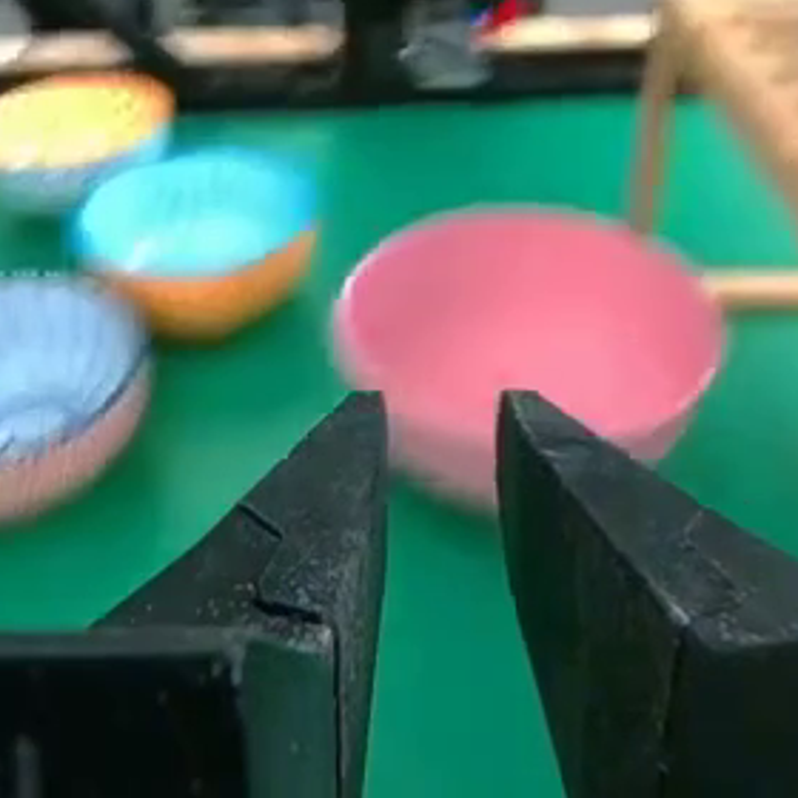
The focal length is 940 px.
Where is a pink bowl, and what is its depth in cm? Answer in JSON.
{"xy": [514, 297], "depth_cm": 43.4}
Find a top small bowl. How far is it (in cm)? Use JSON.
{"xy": [78, 126], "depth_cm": 58.0}
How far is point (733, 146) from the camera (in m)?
0.642
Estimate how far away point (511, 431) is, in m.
0.099
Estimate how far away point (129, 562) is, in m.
0.359
